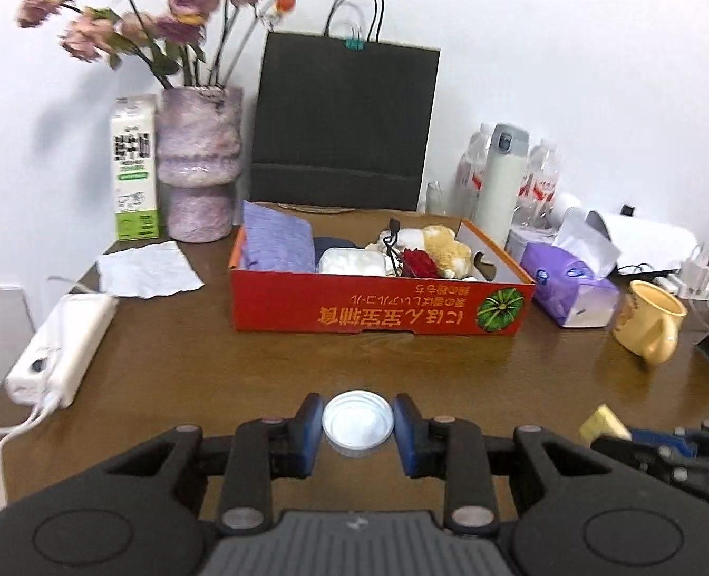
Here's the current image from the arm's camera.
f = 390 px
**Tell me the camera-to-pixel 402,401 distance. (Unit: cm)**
roughly 12.5 cm

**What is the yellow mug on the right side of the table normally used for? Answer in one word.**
Drinking

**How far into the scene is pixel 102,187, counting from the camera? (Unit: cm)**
roughly 60.9 cm

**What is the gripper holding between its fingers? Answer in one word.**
Lid

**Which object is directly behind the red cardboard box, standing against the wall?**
A black paper bag

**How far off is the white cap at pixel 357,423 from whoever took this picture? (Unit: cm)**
roughly 12.4 cm

